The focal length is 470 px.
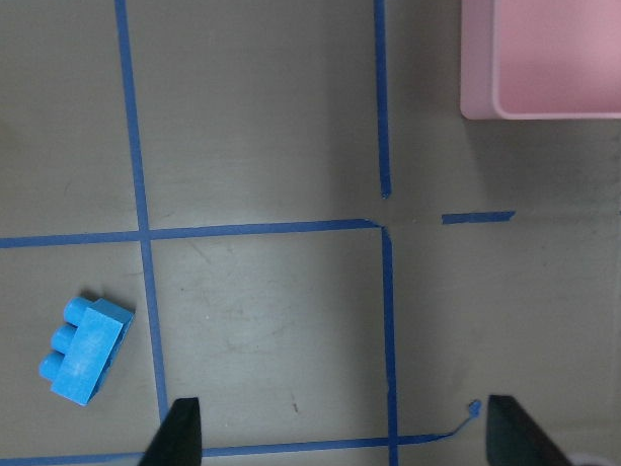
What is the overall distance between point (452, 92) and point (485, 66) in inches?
3.01

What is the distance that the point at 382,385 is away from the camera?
1.632ft

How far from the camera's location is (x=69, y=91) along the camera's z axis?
445 millimetres

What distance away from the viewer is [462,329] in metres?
0.49

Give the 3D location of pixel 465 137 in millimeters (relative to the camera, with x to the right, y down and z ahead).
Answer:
(152, -94, 461)

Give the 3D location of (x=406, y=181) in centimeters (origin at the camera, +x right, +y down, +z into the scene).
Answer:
(9.5, -5.1, 46.6)

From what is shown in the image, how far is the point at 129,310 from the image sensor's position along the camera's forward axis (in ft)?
1.57

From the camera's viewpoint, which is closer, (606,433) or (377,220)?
(377,220)

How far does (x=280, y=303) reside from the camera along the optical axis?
481 millimetres

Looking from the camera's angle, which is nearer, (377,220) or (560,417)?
(377,220)

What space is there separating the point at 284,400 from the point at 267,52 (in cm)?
35.3

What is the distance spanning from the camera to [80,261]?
1.542 ft

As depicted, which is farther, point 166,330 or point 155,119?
point 166,330

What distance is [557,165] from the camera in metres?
0.47

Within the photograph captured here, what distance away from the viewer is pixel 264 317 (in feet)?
1.58

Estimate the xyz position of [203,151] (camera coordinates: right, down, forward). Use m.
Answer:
(-0.104, -0.079, 0.457)

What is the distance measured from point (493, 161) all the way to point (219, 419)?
0.39 m

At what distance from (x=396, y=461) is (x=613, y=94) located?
0.44 m

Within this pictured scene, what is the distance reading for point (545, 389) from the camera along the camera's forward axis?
1.648 feet

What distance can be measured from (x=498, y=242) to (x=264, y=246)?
23.7 centimetres

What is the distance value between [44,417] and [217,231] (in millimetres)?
274
